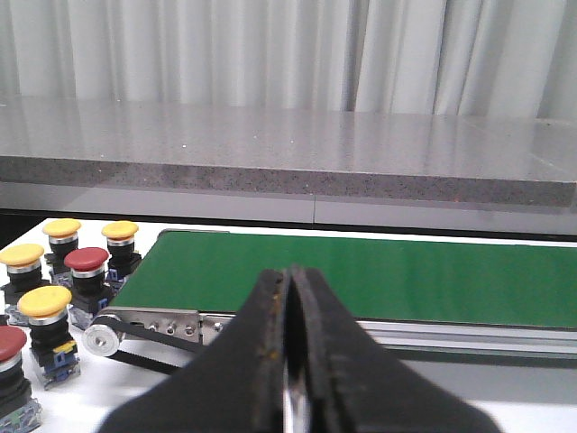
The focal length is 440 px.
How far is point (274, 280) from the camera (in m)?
0.109
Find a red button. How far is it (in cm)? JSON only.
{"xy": [83, 259], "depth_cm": 41.7}
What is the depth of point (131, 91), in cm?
117.6
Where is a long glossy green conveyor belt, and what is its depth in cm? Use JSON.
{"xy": [203, 271], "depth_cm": 41.6}
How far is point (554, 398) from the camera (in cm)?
36.6
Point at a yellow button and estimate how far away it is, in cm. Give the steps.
Pixel: (45, 301)
Edge pixels: (18, 301), (68, 301)
Span in pixels = 68 − 18 = 50 px
Actual span ≈ 3.8 cm
Distance = focal length × actual span / span in pixels = 440 × 3.8 / 50 = 33.4 cm
